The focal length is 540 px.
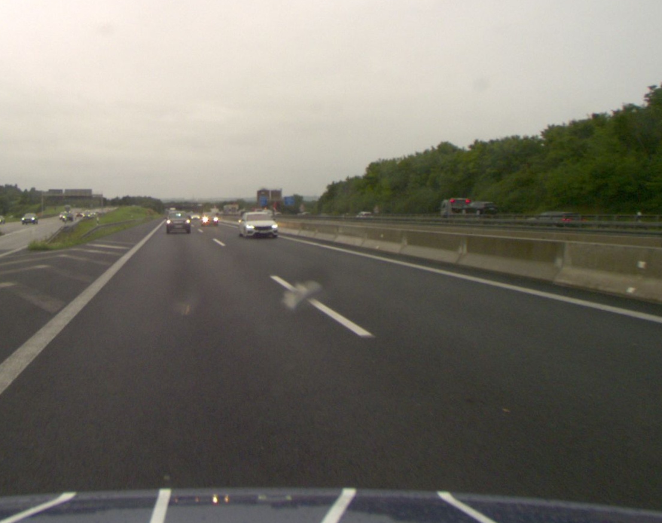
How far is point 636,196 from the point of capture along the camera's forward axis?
6299 cm

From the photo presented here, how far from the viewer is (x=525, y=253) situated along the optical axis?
42.7 feet

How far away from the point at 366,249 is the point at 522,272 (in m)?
8.94

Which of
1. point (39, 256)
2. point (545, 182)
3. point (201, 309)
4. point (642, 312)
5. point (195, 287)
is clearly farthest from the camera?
point (545, 182)

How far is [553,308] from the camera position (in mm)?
10268

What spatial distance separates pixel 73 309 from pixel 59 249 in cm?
1589

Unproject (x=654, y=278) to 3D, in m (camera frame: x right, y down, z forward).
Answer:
(4.51, 0.19, 10.12)

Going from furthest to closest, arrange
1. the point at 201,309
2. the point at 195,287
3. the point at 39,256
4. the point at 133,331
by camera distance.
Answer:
the point at 39,256 → the point at 195,287 → the point at 201,309 → the point at 133,331

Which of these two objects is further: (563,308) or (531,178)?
(531,178)

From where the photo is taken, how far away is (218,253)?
2054 centimetres

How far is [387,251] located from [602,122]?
2662 inches

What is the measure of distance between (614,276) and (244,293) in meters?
6.13

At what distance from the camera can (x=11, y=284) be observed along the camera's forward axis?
1129cm

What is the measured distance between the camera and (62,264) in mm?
16004

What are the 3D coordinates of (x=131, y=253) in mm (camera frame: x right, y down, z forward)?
(-7938, -257, 20284)

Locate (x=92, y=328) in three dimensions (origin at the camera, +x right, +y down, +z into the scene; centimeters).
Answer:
(-343, 100, 730)

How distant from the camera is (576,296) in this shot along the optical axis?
11496mm

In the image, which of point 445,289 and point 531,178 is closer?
point 445,289

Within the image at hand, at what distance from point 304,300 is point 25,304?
511cm

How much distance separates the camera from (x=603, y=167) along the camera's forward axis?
63.9 m

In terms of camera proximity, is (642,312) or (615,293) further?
(615,293)

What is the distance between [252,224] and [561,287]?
21342 millimetres

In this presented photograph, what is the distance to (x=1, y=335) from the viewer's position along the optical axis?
6.68 metres
